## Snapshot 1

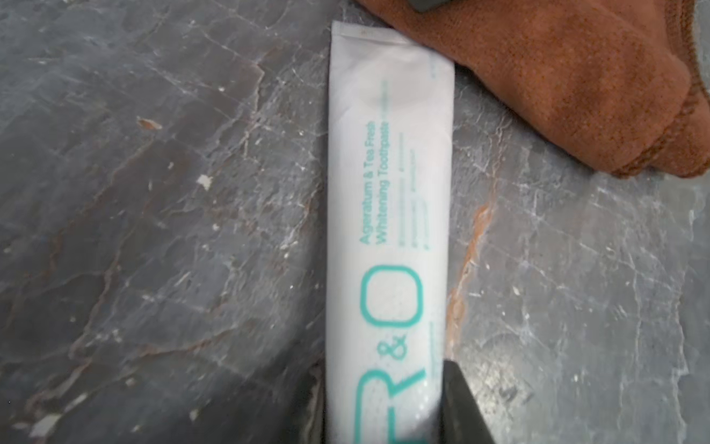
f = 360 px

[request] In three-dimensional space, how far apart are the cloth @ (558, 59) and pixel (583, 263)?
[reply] Approximately 7.0 cm
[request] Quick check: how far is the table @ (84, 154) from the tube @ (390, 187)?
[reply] Approximately 8.9 cm
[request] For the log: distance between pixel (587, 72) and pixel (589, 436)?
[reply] Approximately 11.3 cm
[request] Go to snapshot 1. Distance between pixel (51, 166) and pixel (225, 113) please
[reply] Approximately 4.8 cm
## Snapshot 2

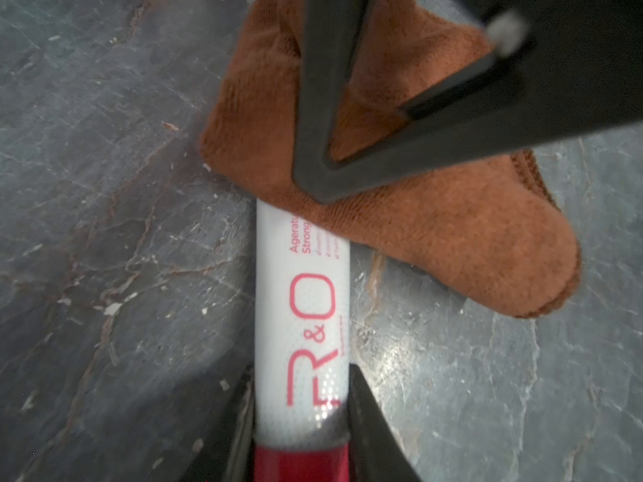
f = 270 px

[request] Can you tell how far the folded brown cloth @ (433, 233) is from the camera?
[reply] Approximately 8.9 cm
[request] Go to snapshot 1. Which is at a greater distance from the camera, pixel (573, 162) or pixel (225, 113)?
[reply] Pixel (573, 162)
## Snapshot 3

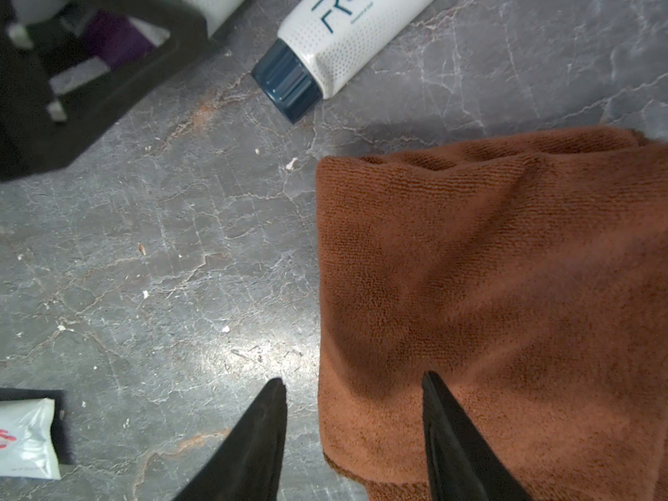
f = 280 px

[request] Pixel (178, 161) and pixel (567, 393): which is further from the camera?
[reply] Pixel (178, 161)
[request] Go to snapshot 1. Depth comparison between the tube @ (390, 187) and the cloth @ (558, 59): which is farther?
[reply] The cloth
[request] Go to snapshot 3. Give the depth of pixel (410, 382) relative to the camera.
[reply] Approximately 12.1 cm
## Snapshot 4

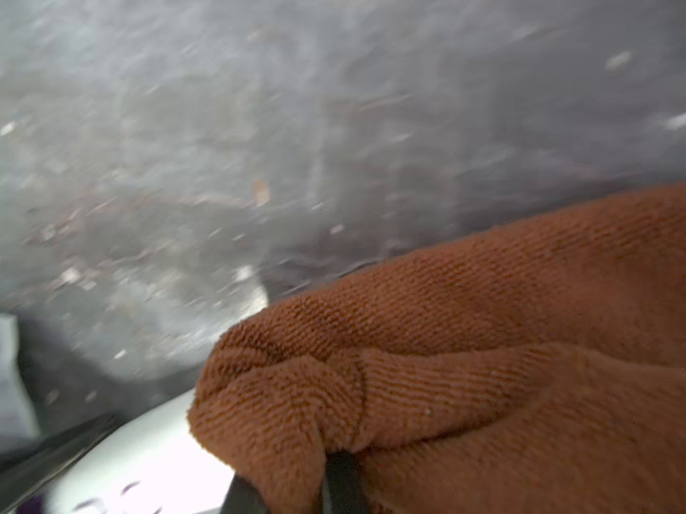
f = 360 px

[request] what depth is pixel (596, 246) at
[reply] Approximately 9.2 cm
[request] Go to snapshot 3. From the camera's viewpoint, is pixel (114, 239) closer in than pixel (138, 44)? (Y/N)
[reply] N
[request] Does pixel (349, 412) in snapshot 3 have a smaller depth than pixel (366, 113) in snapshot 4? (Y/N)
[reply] N
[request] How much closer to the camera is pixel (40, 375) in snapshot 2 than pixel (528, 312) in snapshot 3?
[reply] 3.3 cm
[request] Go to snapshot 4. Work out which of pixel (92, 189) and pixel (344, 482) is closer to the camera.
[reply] Pixel (344, 482)
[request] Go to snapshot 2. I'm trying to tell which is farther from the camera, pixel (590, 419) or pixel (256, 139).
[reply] Pixel (590, 419)
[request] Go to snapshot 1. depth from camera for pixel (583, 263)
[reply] Approximately 12.7 cm
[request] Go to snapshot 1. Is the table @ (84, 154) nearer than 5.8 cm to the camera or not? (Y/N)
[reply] N
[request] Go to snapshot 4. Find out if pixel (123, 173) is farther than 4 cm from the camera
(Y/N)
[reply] Y
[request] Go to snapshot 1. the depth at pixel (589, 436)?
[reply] Approximately 11.1 cm
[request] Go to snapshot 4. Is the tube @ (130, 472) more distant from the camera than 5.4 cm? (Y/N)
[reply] Y
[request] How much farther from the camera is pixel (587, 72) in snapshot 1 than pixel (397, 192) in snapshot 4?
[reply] 2.2 cm
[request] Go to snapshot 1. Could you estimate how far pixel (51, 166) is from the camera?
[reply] Approximately 10.6 cm
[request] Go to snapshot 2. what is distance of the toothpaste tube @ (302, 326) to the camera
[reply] Approximately 8.1 cm
